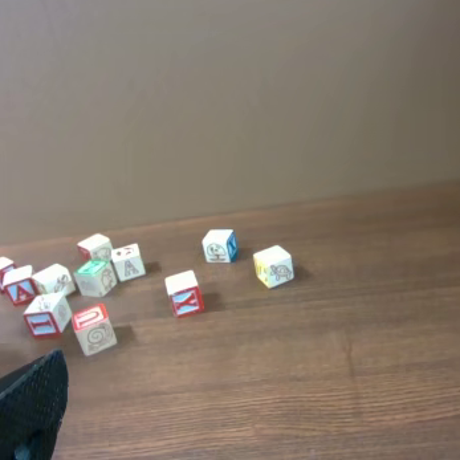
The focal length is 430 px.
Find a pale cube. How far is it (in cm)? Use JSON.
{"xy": [94, 275], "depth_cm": 47.4}
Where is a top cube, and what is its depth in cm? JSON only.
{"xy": [220, 239], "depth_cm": 50.7}
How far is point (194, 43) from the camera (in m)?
0.540
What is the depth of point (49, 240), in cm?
64.3
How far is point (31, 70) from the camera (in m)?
0.546
